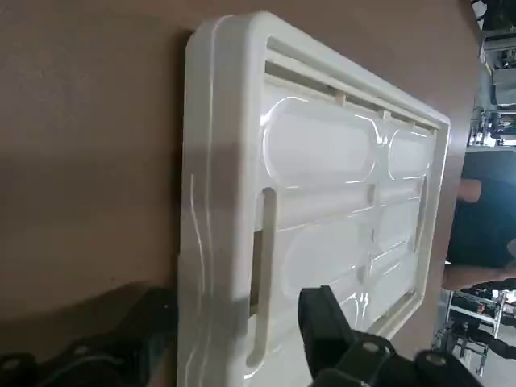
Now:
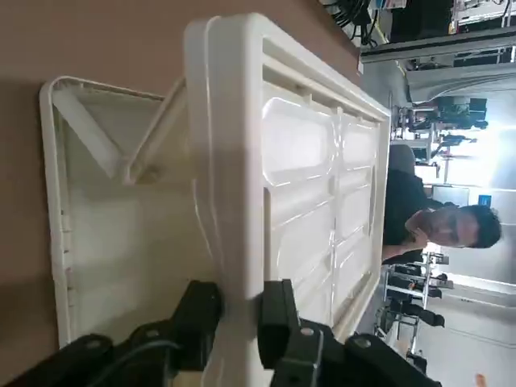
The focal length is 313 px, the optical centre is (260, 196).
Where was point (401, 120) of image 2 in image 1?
[483, 124]
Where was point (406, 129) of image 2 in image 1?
[488, 134]
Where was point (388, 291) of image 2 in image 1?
[451, 311]
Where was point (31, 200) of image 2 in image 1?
[162, 199]
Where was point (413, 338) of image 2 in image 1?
[480, 368]
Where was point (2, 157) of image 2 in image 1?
[136, 137]
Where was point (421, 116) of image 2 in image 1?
[506, 120]
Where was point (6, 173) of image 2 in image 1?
[138, 160]
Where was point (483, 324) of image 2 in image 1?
out of view
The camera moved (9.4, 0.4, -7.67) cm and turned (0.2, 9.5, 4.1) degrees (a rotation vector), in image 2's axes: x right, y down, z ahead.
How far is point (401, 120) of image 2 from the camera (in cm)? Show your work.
Match in image 1: (483, 124)
Lens distortion: small
Corrected for the turn = (483, 124) rotated by (-0.2, -9.5, -4.1) degrees = (407, 119)
Parallax in x = 407 - 401 = 6 px, too small to triangulate
Estimated depth ≈ 603.2 cm
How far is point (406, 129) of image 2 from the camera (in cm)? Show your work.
Match in image 1: (488, 134)
Lens distortion: small
Corrected for the turn = (488, 134) rotated by (-0.2, -9.5, -4.1) degrees = (412, 128)
Parallax in x = 412 - 406 = 6 px, too small to triangulate
Estimated depth ≈ 600.9 cm
